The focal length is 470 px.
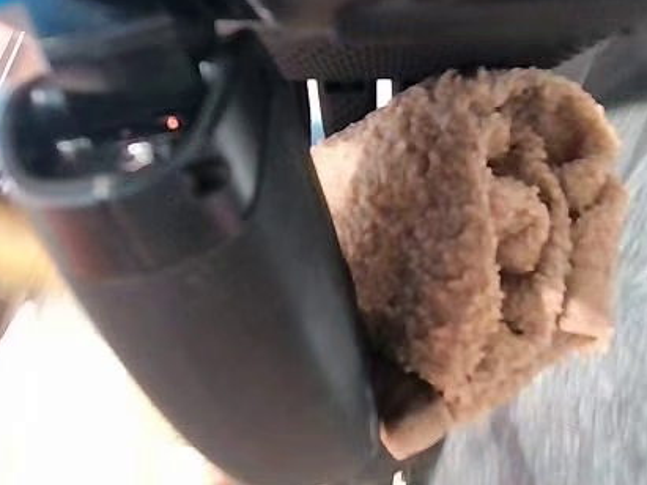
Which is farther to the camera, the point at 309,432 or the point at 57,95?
the point at 309,432

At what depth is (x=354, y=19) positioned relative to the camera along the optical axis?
54 mm

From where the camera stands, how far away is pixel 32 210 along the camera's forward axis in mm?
52

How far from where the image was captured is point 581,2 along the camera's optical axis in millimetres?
52

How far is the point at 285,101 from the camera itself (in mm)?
59

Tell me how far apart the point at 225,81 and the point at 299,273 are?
0.025m

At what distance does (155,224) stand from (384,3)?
3.4 centimetres

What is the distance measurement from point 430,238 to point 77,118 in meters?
0.048

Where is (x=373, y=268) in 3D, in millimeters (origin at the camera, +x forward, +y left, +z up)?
(81, -9, -4)

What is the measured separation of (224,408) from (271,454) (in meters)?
0.013

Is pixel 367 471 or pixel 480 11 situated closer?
pixel 480 11

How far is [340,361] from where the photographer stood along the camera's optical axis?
7.2 centimetres

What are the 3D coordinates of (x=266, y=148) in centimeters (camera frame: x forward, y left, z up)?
(5.5, 0.6, 1.1)

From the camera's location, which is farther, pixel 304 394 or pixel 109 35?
pixel 304 394

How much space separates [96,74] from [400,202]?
0.044 metres

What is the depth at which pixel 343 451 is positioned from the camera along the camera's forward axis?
3.15 inches

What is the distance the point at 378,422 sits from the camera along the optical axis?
81 mm

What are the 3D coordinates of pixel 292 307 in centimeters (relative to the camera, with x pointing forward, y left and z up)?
(6.2, 0.4, -0.8)

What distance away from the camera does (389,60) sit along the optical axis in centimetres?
6.7

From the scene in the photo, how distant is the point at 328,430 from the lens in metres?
0.077
